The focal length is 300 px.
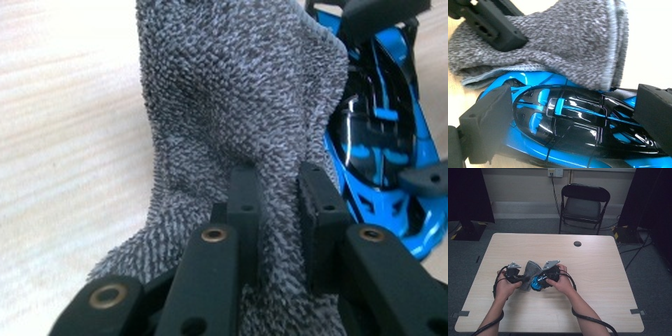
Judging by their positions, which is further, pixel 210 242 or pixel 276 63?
pixel 276 63

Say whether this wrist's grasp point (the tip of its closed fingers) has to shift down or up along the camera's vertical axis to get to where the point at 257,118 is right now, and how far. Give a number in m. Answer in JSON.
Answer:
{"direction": "up", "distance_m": 0.022}

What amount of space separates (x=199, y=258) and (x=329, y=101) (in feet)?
0.23

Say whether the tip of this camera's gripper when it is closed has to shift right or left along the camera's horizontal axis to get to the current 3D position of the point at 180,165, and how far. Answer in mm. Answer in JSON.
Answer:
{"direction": "left", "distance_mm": 32}

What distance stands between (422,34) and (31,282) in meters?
0.29

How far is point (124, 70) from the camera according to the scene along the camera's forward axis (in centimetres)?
16.4

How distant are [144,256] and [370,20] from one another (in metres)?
0.15

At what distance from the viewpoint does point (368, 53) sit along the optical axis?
152mm

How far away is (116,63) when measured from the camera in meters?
0.17

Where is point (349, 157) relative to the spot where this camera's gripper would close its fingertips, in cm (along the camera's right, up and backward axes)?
(3.7, 1.2, -1.7)

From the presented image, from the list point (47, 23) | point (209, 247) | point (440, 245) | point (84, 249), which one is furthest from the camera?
point (47, 23)

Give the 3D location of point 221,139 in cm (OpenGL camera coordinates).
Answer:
(0.0, 0.9, -9.2)

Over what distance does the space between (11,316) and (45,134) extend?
74mm

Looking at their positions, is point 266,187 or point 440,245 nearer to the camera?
point 266,187

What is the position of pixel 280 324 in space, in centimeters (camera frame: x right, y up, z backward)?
(1.4, -3.7, -7.1)

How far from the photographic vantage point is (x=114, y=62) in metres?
0.17

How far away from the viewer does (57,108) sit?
0.15 metres

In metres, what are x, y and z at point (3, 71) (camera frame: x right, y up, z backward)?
(-0.106, 0.046, -0.154)

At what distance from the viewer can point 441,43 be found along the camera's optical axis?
220mm

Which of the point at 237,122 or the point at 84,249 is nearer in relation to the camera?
the point at 237,122

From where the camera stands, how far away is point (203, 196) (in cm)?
10.0

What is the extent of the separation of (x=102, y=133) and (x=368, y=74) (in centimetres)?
13.0

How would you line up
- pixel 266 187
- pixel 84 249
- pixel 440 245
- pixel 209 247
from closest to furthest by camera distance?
1. pixel 209 247
2. pixel 266 187
3. pixel 84 249
4. pixel 440 245

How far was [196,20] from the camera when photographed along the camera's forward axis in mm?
88

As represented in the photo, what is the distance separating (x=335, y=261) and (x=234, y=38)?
6.5cm

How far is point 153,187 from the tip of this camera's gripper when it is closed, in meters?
0.05

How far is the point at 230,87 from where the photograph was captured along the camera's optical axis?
8.7 cm
